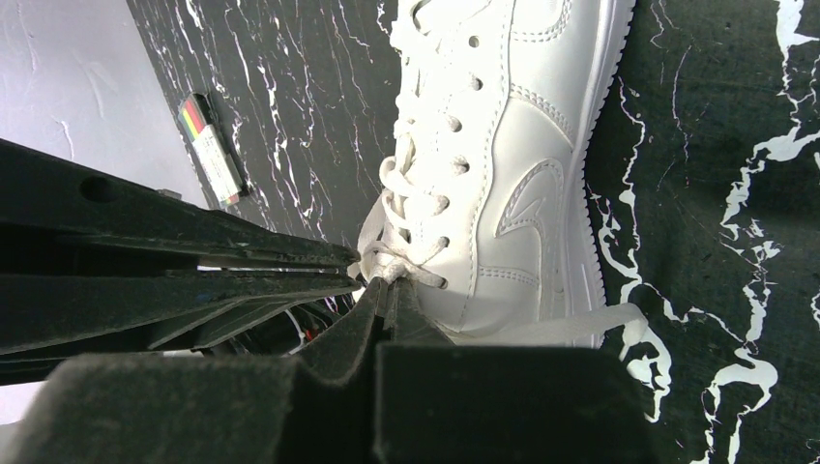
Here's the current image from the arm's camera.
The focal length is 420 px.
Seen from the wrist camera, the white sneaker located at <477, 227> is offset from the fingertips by 3.0 centimetres right.
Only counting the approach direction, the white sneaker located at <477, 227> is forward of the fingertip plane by 0.8 centimetres.
